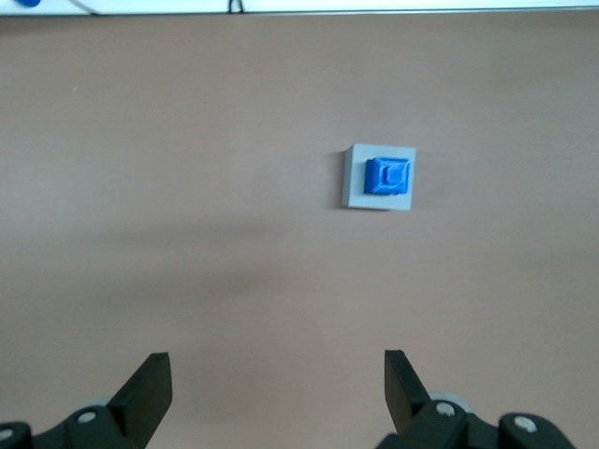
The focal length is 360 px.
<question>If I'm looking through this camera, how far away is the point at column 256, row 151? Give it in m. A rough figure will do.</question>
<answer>Its depth is about 0.59 m.</answer>
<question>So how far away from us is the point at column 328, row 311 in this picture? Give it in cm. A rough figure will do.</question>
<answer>That's 62 cm.</answer>
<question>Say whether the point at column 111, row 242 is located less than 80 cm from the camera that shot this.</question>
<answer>yes</answer>
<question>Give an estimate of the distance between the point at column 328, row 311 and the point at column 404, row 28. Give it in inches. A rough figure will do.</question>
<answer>The distance is about 19 in.</answer>
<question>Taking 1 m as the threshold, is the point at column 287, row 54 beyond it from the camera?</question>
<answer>no</answer>
